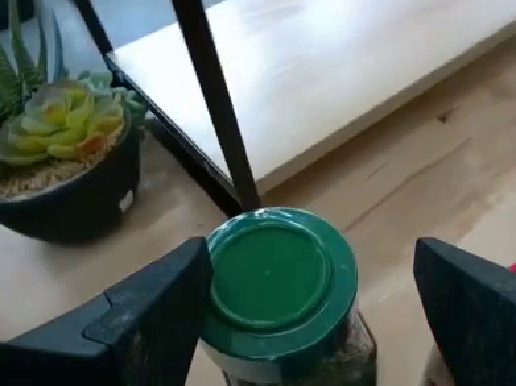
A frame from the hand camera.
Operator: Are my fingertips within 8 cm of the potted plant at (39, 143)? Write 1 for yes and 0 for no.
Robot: 0
